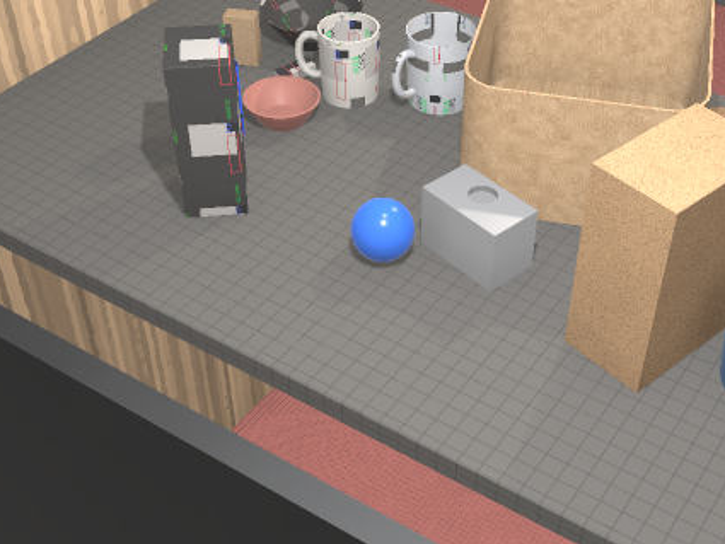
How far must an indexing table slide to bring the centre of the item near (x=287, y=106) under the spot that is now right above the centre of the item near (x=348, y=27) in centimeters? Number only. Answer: 9.9
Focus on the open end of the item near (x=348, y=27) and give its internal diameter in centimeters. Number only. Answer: 6.9
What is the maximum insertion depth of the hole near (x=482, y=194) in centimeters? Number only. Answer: 0.7
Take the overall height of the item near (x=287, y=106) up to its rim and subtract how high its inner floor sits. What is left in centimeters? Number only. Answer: 2.9
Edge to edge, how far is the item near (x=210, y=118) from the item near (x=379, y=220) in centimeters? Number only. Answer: 13.0
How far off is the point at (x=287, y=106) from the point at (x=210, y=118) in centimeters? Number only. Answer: 25.2
